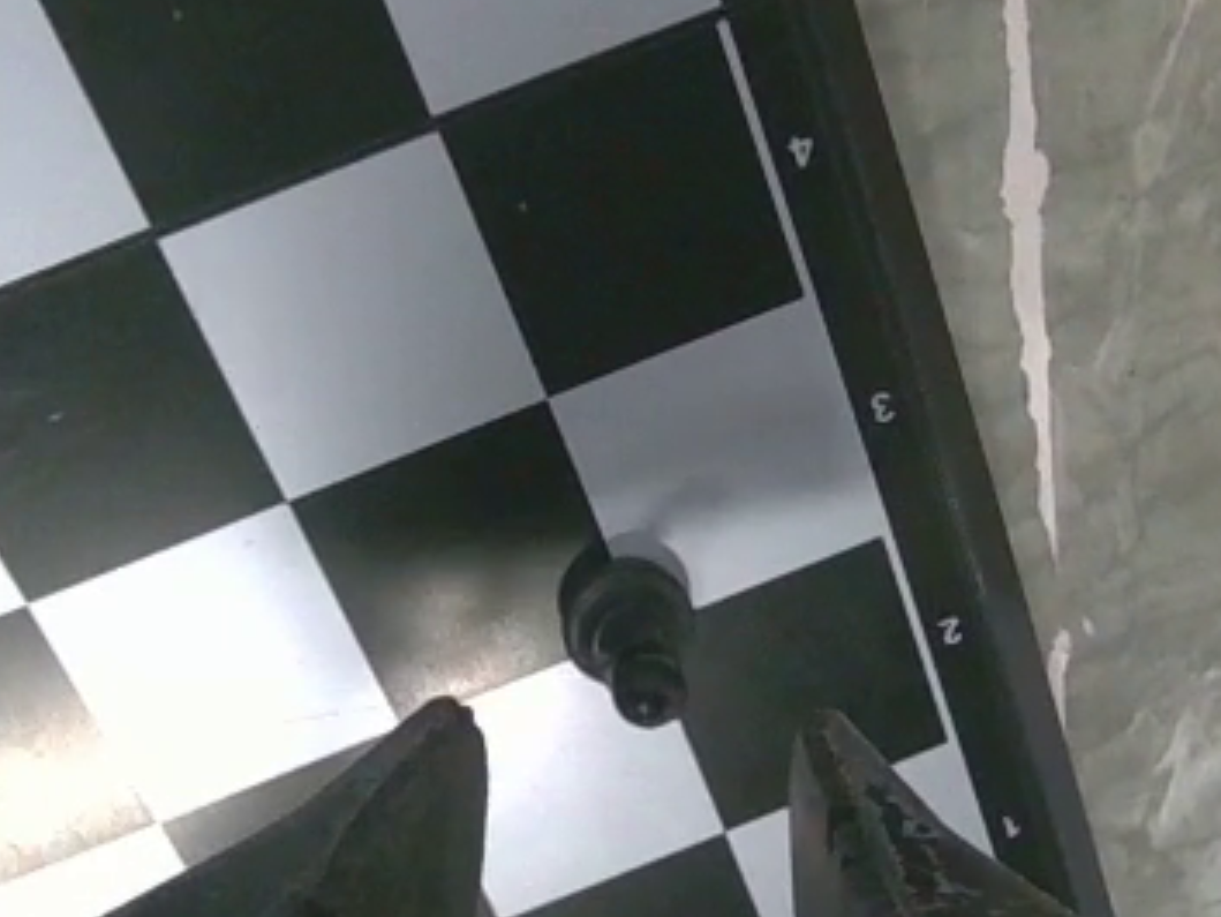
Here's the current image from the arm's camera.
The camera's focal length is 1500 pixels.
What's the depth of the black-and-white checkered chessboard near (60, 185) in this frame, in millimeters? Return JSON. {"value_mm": 153}
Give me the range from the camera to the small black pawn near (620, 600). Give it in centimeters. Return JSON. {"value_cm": 17.8}
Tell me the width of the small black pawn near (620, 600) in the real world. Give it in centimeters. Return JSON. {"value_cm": 1.5}
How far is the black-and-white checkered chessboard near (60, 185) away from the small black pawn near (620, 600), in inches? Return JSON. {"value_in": 3.0}
